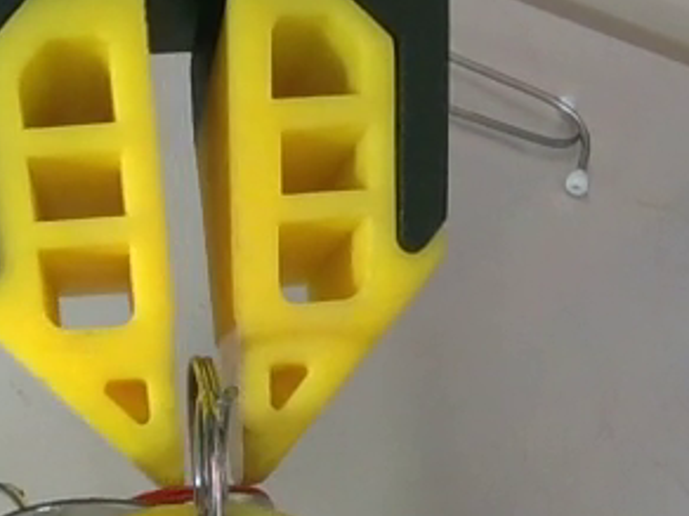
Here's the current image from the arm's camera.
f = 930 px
[request] In the actual world, point (x=598, y=510) is how far from point (x=178, y=467)?
1. 50.9 centimeters
2. 29.6 centimeters
3. 17.2 centimeters
4. 87.5 centimeters
[reply] 2. 29.6 centimeters
[request] Quick check: how far is point (x=600, y=484) from point (x=539, y=352)?
1. 6.1 centimeters
2. 12.1 centimeters
3. 23.7 centimeters
[reply] 1. 6.1 centimeters
[request] Checking: how far is point (x=147, y=312) from point (x=296, y=253)?
[reply] 2.0 centimeters
[request] which is deeper point (x=678, y=86) or point (x=147, y=312)
1. point (x=147, y=312)
2. point (x=678, y=86)
[reply] 2. point (x=678, y=86)
[request] From the viewpoint of this shot, is point (x=598, y=510) under 16 centimeters away?
1. Yes
2. No
[reply] 2. No
[request] Is point (x=539, y=352) more in the foreground than point (x=178, y=467)?
1. No
2. Yes
[reply] 1. No
[request] Need depth of point (x=296, y=253) from the camera.
1. 11.4 centimeters
2. 119.7 centimeters
3. 54.6 centimeters
4. 24.9 centimeters
[reply] 1. 11.4 centimeters
[request] Tell me how far into the scene point (x=600, y=484) sits, measured from the camera.
1. 11.3 centimeters
2. 70.2 centimeters
3. 20.8 centimeters
4. 38.2 centimeters
[reply] 4. 38.2 centimeters
